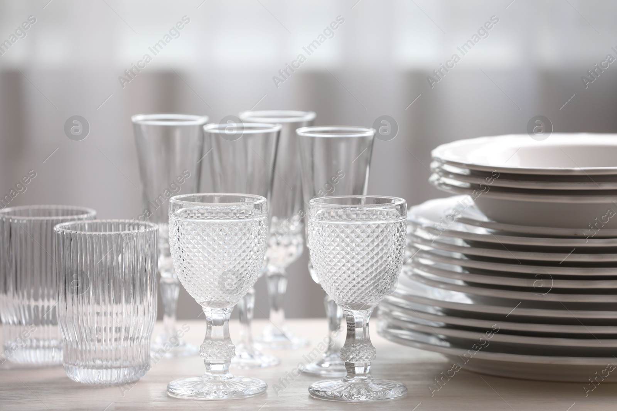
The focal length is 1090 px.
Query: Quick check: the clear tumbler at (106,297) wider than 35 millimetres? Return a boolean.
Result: True
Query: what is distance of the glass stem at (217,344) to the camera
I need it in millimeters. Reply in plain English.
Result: I'd estimate 861 millimetres.
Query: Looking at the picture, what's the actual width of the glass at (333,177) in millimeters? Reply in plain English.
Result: Just about 51 millimetres.
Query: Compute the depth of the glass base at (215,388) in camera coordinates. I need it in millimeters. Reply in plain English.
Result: Its depth is about 850 millimetres.
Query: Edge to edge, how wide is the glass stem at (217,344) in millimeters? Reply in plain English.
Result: roughly 25 millimetres
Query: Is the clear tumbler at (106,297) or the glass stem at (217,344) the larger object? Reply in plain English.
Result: the clear tumbler
